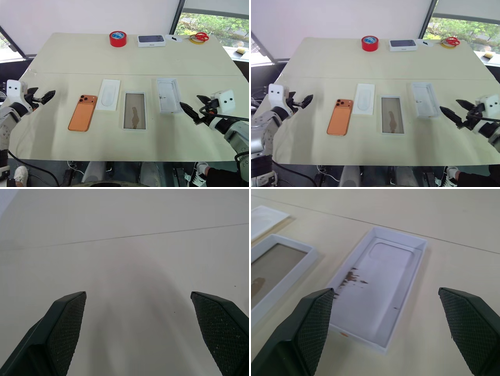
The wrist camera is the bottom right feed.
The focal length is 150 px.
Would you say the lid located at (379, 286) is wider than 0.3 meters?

no

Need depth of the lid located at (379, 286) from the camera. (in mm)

221 millimeters

